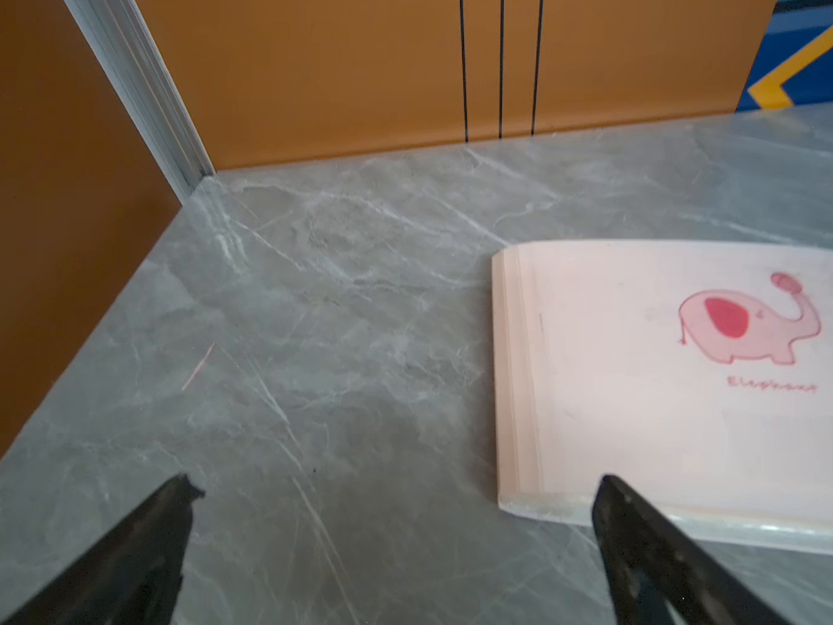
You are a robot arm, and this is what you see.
Q1. How far is the photo album at pixel (712,401) in front of your fingers, counting only the direction they point? Round it.
A1. 3 inches

Q2. left or right of the jaws: the photo album at pixel (712,401)
A2. right

